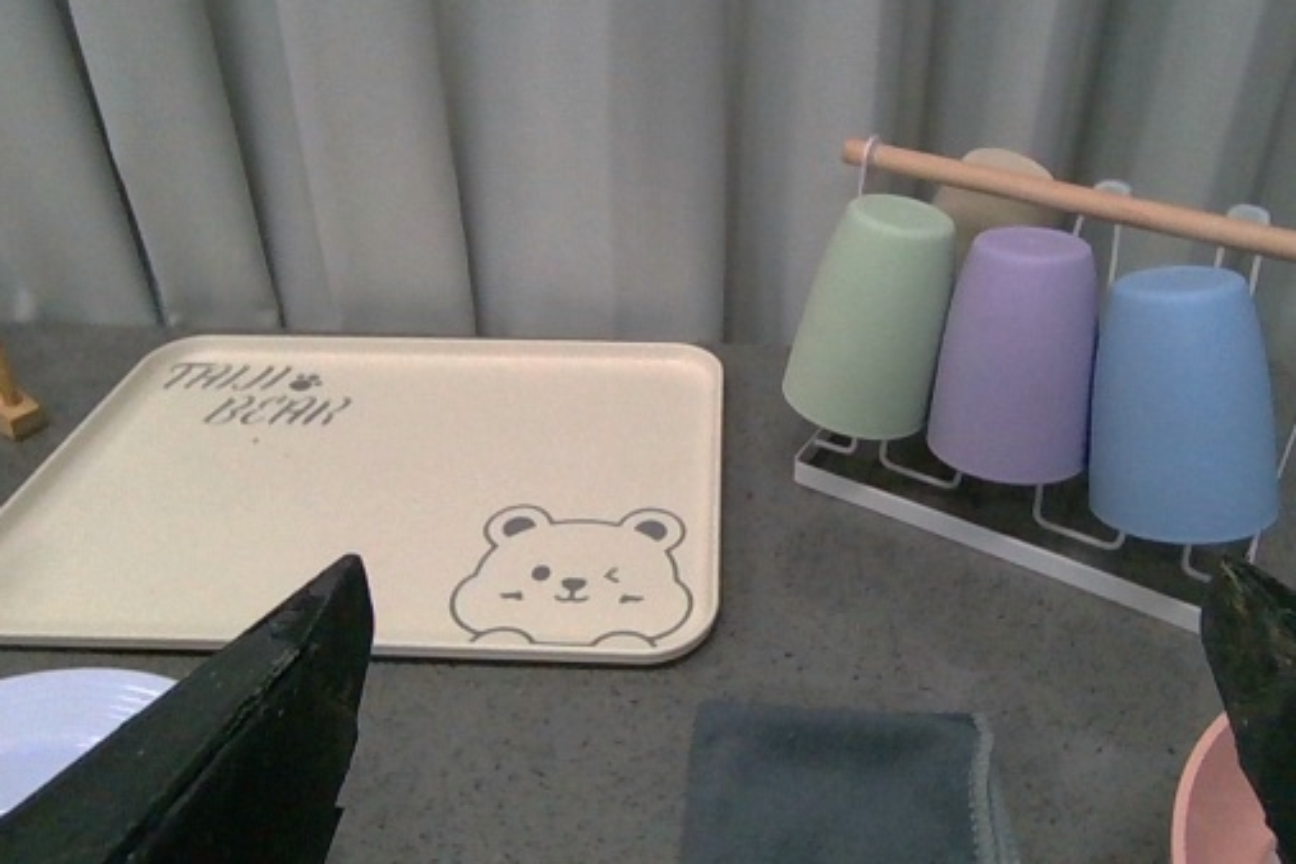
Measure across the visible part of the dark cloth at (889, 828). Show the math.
Real size: about 12.1 cm
Edge pixels: (683, 828), (1008, 828)
Apparent size = 1008 - 683 = 325 px
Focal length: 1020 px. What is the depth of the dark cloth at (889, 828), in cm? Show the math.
Depth = focal length * real size / apparent size = 1020 * 12.1 / 325 = 38.0 cm
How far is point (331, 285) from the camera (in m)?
0.70
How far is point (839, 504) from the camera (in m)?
0.56
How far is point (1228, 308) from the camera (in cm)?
41.7
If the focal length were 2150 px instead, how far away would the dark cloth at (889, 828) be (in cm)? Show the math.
Depth = focal length * real size / apparent size = 2150 * 12.1 / 325 = 80.0 cm
